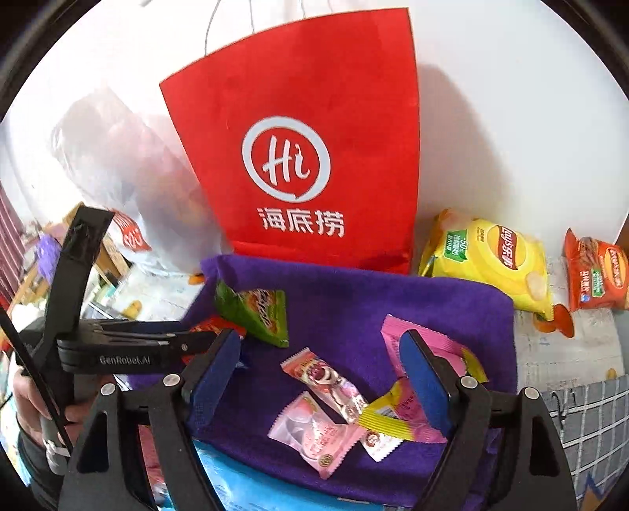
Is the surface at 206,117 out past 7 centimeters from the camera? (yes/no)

Yes.

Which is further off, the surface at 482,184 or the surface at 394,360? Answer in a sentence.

The surface at 482,184 is the more distant one.

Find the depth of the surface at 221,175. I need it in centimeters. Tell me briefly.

Maybe 22.5 centimeters.

